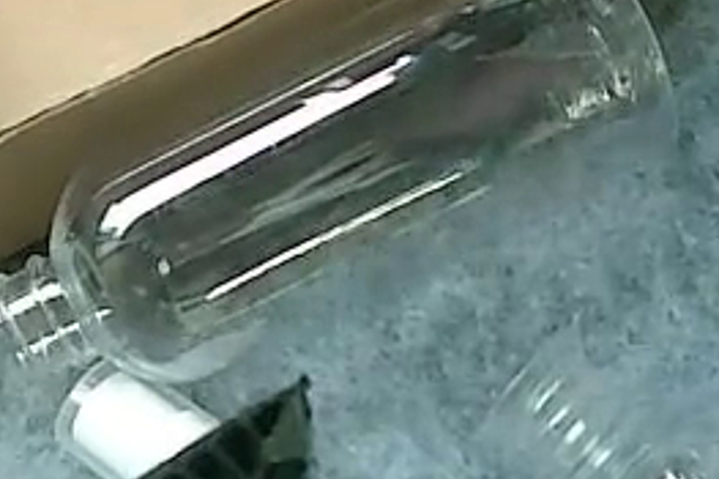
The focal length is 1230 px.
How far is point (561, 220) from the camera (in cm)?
20.8
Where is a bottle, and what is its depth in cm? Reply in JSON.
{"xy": [528, 45], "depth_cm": 18.8}
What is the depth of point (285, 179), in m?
0.191
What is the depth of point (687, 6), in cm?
21.6
